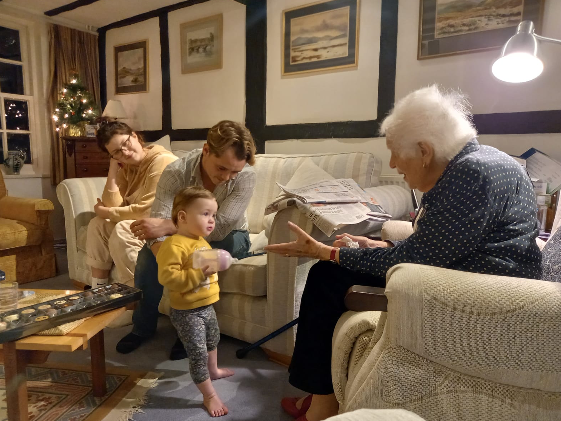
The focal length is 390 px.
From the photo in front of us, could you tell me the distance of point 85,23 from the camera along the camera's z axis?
4080 millimetres

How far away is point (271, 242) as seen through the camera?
1.65 meters

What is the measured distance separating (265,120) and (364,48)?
0.94 meters

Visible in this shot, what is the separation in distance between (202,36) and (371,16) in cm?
159

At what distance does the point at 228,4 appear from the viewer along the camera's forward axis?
3.21 m

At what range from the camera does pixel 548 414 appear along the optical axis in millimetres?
761

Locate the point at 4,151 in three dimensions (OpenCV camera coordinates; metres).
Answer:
(-2.71, -0.58, 3.77)

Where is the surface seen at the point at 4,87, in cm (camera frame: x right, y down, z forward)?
(-271, -121, 379)

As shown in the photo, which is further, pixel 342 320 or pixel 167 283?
pixel 167 283

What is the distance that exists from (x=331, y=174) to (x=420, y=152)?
3.83ft

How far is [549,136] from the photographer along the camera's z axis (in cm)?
205

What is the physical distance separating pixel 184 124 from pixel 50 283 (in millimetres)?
1789

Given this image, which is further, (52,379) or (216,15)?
(216,15)

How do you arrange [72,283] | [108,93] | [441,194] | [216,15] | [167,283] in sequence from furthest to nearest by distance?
[108,93], [216,15], [72,283], [167,283], [441,194]

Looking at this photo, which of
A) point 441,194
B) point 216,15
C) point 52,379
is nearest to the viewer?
point 441,194

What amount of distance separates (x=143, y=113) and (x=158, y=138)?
343 millimetres

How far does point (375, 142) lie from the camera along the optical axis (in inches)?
103

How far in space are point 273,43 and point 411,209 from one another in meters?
1.72

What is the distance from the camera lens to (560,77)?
1991 mm

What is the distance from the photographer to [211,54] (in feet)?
11.2

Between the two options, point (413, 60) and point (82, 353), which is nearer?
point (82, 353)

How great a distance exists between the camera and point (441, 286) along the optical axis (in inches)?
31.1

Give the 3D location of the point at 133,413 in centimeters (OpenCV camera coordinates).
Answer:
(-53, 73, 138)
